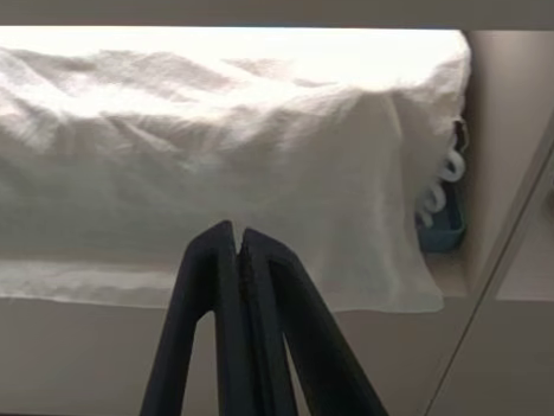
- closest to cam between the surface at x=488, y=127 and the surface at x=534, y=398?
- It's the surface at x=488, y=127.
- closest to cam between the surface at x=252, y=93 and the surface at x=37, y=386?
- It's the surface at x=252, y=93.
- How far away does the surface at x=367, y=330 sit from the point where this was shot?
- Looks like 106.6 cm.
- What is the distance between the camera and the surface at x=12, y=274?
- Roughly 97.2 cm from the viewpoint.
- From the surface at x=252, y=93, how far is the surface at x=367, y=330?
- Close to 36.0 cm.
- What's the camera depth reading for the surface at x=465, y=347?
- That's 110.1 cm.
